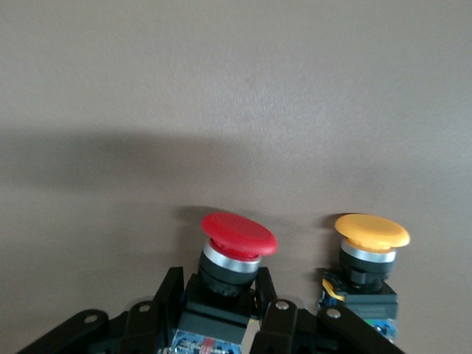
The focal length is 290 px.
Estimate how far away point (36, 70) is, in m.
0.140
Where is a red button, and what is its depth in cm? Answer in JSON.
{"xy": [238, 237], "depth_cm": 12.5}
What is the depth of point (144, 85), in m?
0.146
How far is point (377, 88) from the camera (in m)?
0.159
